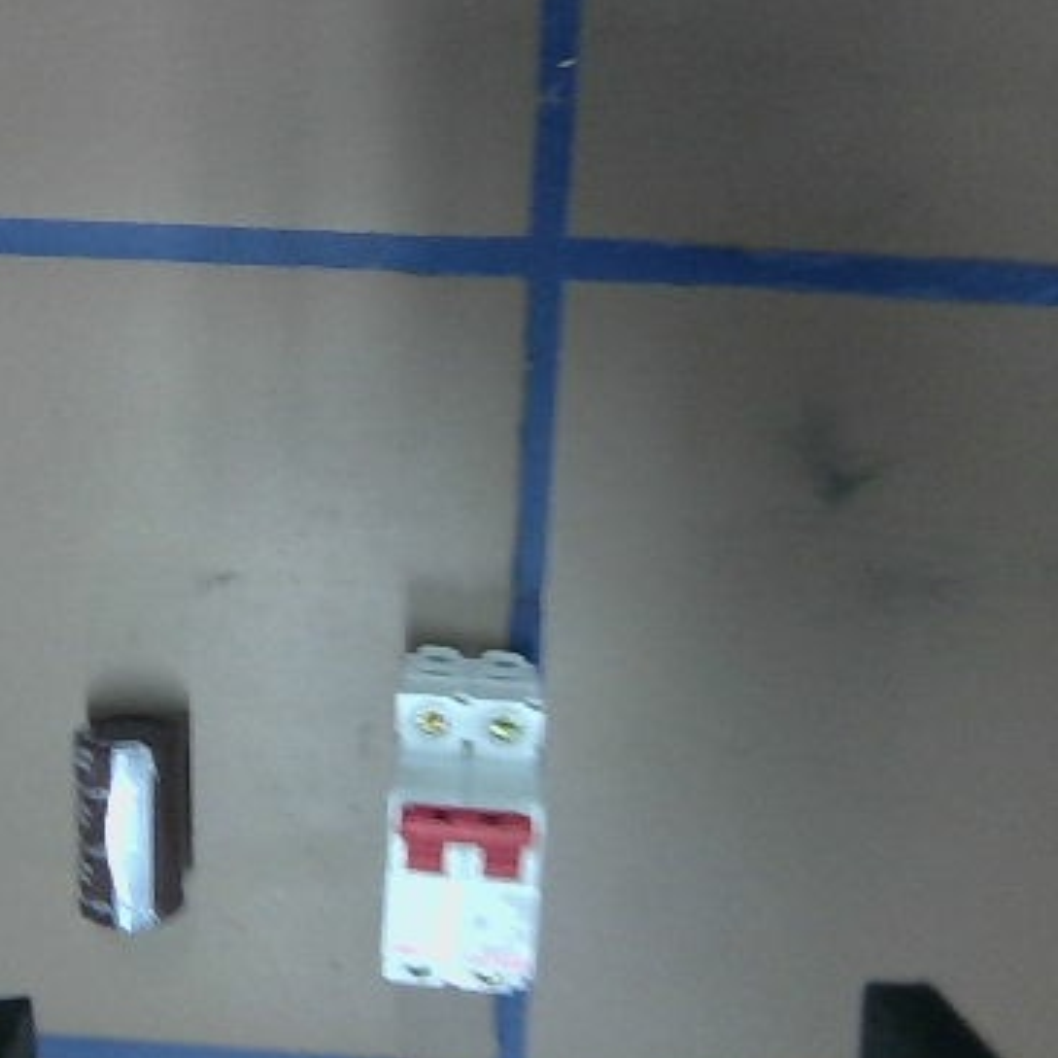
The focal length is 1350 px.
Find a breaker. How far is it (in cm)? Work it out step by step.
Position in the image: (461, 890)
Endpoints: (458, 985), (474, 659)
Size in the image = √((474 - 458)² + (985 - 659)²) = 326 px
Real size ≈ 8.2 cm
Depth = focal length × real size / size in the image = 1350 × 8.2 / 326 = 34.0 cm
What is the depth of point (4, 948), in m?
0.400
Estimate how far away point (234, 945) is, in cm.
39.4
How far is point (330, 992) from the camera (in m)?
0.394
